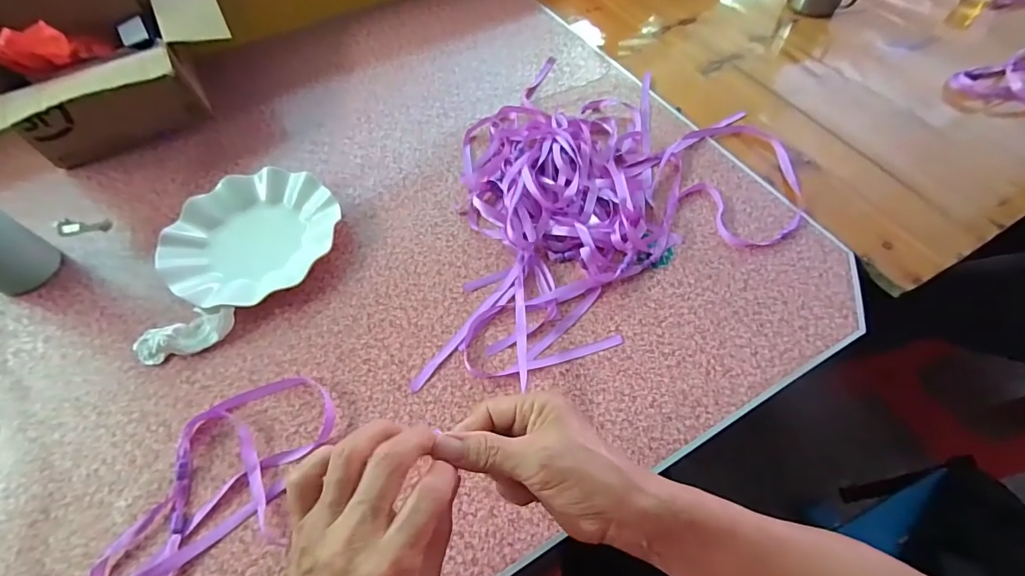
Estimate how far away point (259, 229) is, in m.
0.49
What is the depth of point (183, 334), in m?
0.43
